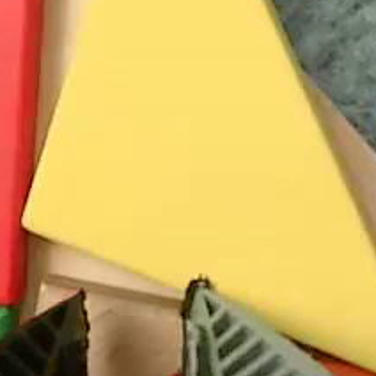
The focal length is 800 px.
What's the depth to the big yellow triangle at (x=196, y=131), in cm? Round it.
12 centimeters

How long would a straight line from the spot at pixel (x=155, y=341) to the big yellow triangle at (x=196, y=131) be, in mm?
35 millimeters

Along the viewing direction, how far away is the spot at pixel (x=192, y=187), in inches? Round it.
5 inches

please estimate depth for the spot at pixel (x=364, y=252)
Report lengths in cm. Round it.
12 centimeters

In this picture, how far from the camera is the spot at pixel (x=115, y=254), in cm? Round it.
13 centimeters

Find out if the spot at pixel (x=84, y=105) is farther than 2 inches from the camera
yes

